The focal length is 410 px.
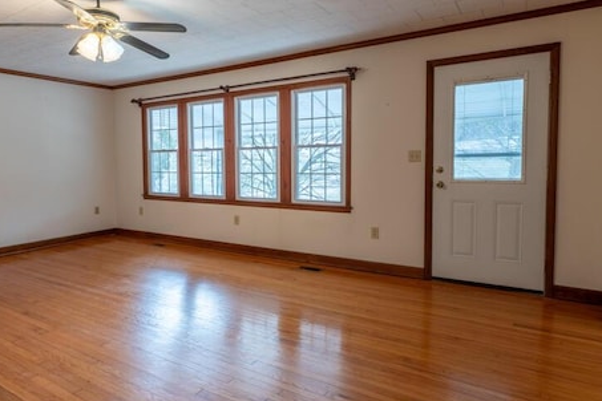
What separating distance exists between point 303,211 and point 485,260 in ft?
6.36

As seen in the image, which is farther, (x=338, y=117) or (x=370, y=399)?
(x=338, y=117)

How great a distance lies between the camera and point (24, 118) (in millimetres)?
5206

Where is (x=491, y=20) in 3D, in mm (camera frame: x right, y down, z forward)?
(1653, -1581, 3683)

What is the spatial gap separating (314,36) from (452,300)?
2.75 m

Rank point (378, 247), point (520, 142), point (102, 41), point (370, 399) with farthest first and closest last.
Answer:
1. point (378, 247)
2. point (520, 142)
3. point (102, 41)
4. point (370, 399)

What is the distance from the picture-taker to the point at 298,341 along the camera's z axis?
272 centimetres

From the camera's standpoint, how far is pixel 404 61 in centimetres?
411

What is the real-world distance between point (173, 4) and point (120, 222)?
14.5 feet

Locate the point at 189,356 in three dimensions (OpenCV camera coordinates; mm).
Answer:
(-682, 945, 2485)

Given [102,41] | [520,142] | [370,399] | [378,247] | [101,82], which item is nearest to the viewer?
[370,399]

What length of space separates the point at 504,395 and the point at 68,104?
6.14 m

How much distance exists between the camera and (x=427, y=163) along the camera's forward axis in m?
4.08

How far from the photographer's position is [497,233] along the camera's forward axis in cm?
386

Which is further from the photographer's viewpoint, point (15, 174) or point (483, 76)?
point (15, 174)

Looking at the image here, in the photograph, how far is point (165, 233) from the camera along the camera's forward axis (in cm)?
603

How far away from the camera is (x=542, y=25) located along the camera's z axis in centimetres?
354

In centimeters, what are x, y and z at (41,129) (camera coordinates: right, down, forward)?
(-359, -98, 542)

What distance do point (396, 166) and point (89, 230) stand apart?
15.5 feet

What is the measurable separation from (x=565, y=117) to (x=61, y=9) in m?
4.17

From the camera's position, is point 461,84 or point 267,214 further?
point 267,214

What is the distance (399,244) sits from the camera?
4.30m

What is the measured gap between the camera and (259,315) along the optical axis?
3163 mm
